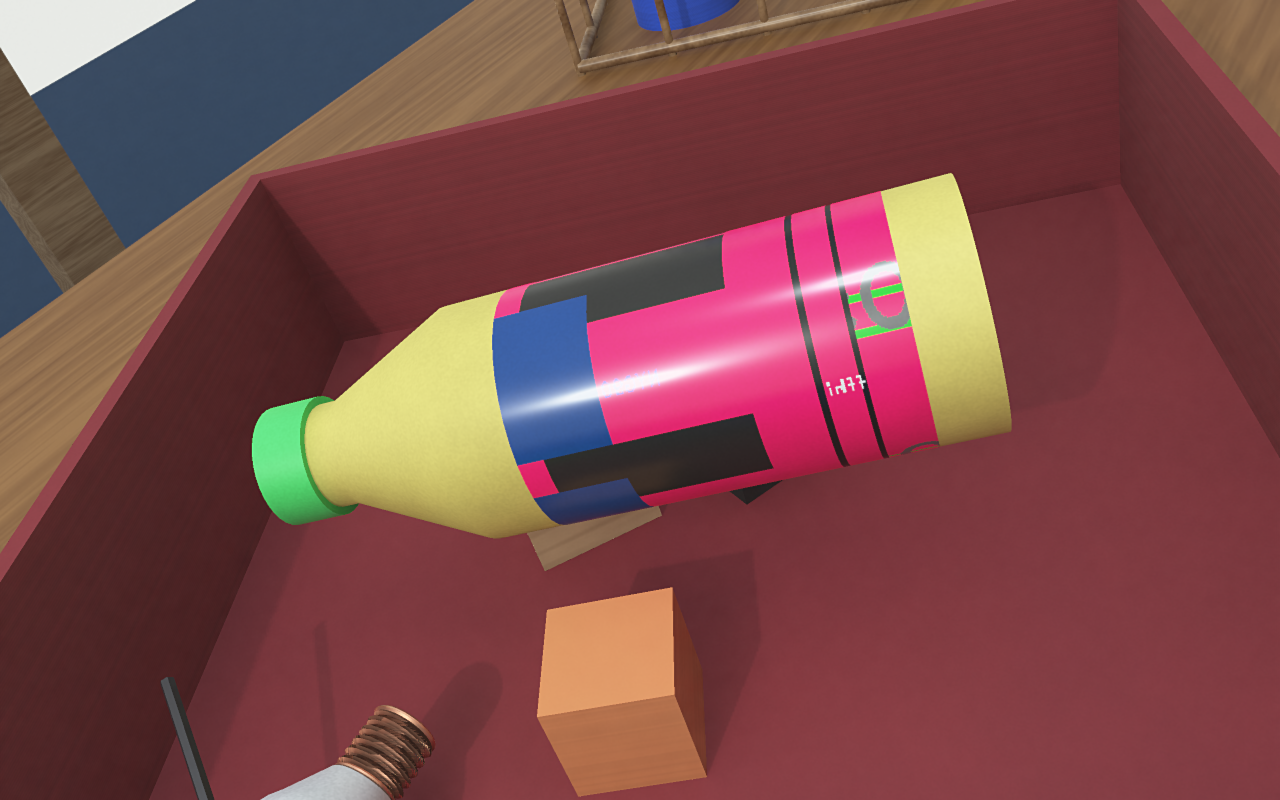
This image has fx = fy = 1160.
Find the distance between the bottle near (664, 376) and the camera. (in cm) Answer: Around 23.7 centimeters.
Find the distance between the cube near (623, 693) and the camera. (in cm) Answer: Around 24.2 centimeters.
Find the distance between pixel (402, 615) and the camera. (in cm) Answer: Around 32.1 centimeters.
